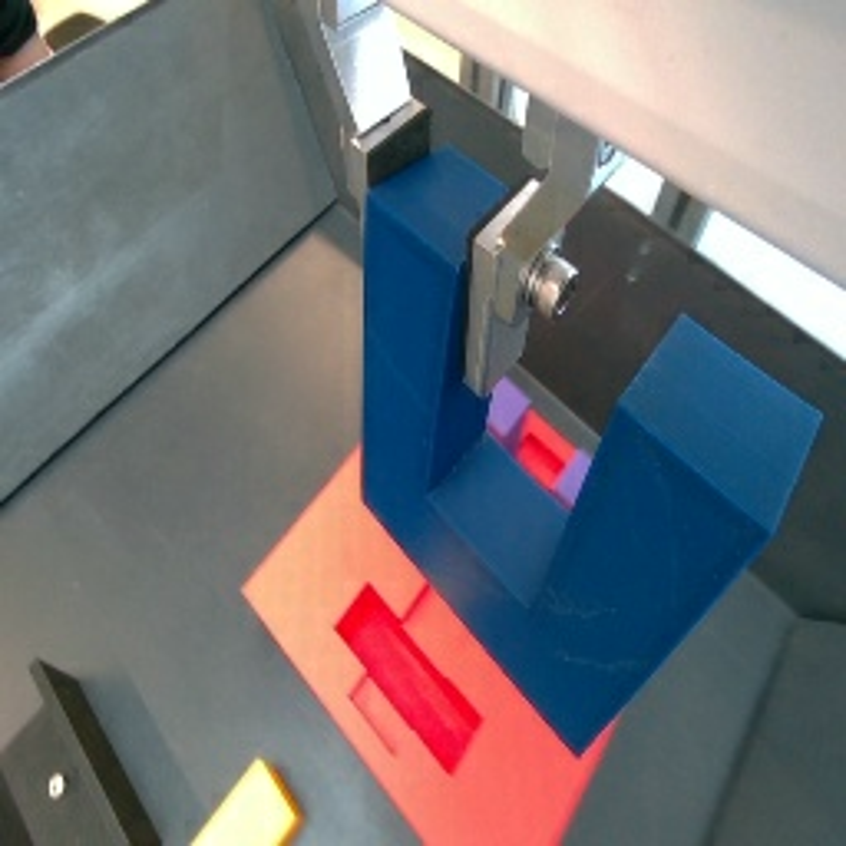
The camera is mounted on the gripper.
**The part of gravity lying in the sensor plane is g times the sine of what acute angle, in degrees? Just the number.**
32

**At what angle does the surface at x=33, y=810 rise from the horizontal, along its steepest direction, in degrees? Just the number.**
0

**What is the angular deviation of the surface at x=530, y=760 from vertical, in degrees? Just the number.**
89

